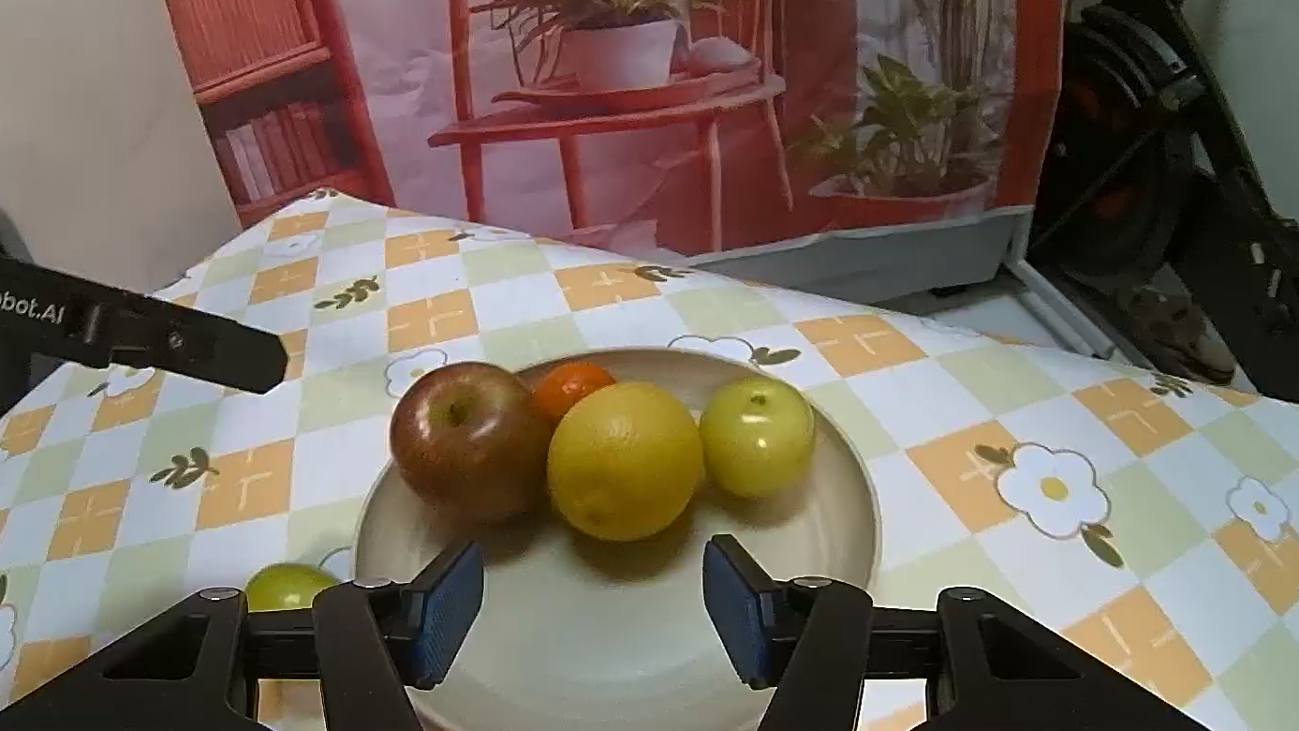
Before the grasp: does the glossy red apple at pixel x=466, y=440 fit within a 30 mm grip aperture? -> No
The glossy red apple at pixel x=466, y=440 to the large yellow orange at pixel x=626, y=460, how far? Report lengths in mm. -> 60 mm
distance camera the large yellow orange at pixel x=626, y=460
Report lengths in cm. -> 23.7 cm
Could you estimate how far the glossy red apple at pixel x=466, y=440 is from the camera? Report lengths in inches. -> 10.0 in
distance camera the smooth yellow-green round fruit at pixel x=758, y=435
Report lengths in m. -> 0.255 m
